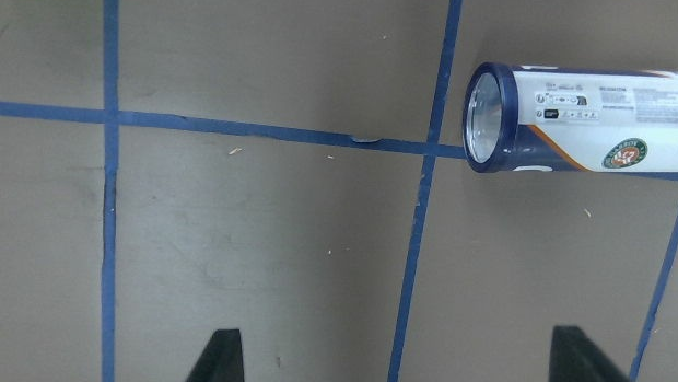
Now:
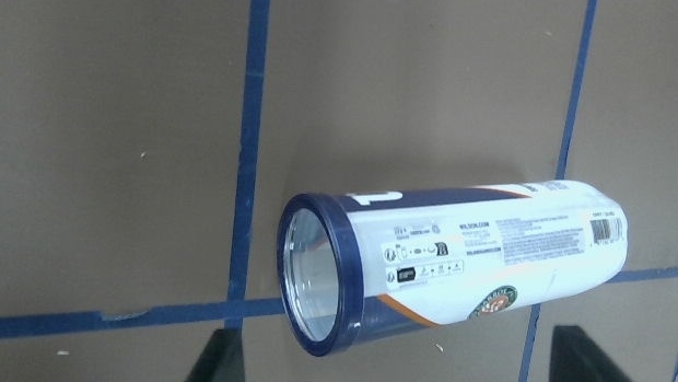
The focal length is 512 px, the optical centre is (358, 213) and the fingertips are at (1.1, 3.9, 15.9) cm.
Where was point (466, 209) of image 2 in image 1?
[608, 78]
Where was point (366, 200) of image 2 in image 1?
[529, 67]
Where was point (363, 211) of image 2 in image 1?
[525, 72]
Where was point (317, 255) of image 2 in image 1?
[493, 118]
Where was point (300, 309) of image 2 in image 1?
[474, 145]
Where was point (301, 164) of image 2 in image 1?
[488, 50]
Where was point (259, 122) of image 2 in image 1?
[459, 18]
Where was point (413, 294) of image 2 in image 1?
[556, 128]
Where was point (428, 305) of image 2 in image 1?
[567, 140]
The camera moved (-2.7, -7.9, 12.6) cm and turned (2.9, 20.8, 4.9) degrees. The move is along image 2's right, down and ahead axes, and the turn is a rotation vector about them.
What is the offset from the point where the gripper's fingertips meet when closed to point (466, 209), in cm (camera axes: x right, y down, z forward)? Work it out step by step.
Match in image 1: (608, 78)
Lens distortion: small
Corrected for the turn = (608, 78) rotated by (-2.9, -20.8, -4.9) degrees = (394, 106)
Disparity in y = 106 - 209 = -103 px
Pixels from centre = 106 - 213 = -107 px
Depth = (focal length * move down - pixels from centre * move ahead) / disparity = (512 * (-7.9) - (-107) * 12.6) / (-103) = (-4044.8 - (-1348.2)) / (-103) = -2696.6 / (-103) = 26.2 cm
Right of the camera = (x - centre x) * depth / focal length = (466 - 358) * 26.2 / 512 = 5.5 cm
Down from the camera = (y - centre y) * depth / focal length = (209 - 213) * 26.2 / 512 = -0.2 cm
From the fingertips = (right, down, depth) - fingertips = (5.5, -0.2, 26.2) - (1.1, 3.9, 15.9) = (4.4, -4.1, 10.3) cm
Is that point where the fingertips would close? no
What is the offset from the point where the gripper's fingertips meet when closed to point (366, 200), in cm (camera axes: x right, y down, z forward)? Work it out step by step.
Match in image 1: (529, 67)
Lens distortion: small
Corrected for the turn = (529, 67) rotated by (-2.9, -20.8, -4.9) degrees = (325, 95)
Disparity in y = 95 - 200 = -105 px
Pixels from centre = 95 - 213 = -118 px
Depth = (focal length * move down - pixels from centre * move ahead) / disparity = (512 * (-7.9) - (-118) * 12.6) / (-105) = (-4044.8 - (-1486.8)) / (-105) = -2558 / (-105) = 24.4 cm
Right of the camera = (x - centre x) * depth / focal length = (366 - 358) * 24.4 / 512 = 0.4 cm
Down from the camera = (y - centre y) * depth / focal length = (200 - 213) * 24.4 / 512 = -0.6 cm
From the fingertips = (right, down, depth) - fingertips = (0.4, -0.6, 24.4) - (1.1, 3.9, 15.9) = (-0.7, -4.5, 8.5) cm
Is that point where the fingertips would close? no
